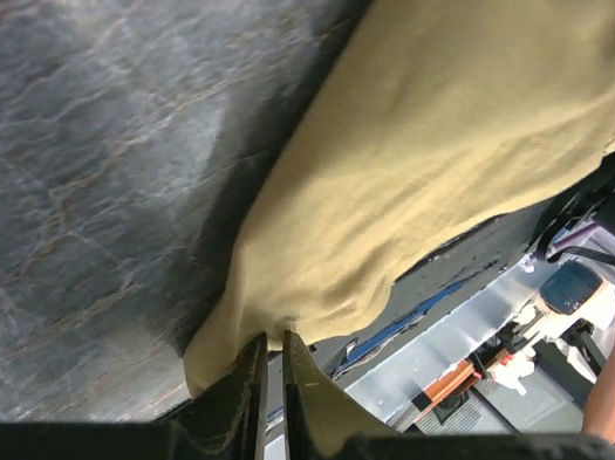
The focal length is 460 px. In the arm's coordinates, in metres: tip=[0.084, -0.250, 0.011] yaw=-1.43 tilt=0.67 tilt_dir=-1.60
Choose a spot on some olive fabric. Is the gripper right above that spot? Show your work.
Olive fabric: at (457, 111)
Where the gripper would land: (262, 327)
Gap right in the picture ~ 0.026 m
Gap up in the picture ~ 0.086 m
Picture right, in the arm's axes = (cos(yaw), sin(yaw)) = (cos(-1.43), sin(-1.43)) = (0.140, -0.990)
Picture up, in the arm's axes = (-sin(yaw), cos(yaw)) = (0.990, 0.140)
Move = gap right * picture right + gap up * picture up = 0.026 * (0.140, -0.990) + 0.086 * (0.990, 0.140) = (0.089, -0.014) m
Target = tip + move = (0.084, -0.250) + (0.089, -0.014) = (0.173, -0.264) m
Length of the move = sqrt(0.089**2 + (-0.014)**2) = 0.090 m
Lined up (within 0.02 m)? 0.090 >= 0.02, so no
